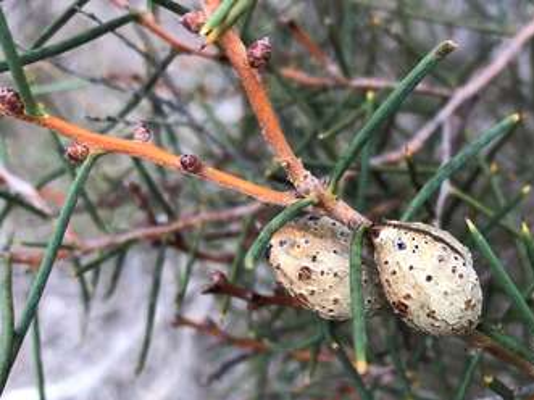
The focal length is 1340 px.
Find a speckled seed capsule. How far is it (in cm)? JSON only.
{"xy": [321, 266], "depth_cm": 25.6}
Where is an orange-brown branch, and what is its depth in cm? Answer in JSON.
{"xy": [157, 157], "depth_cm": 25.3}
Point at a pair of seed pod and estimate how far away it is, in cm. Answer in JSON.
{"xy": [387, 275], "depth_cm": 25.4}
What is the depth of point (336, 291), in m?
0.256
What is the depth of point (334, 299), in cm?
25.7
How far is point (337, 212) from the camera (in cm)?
26.0
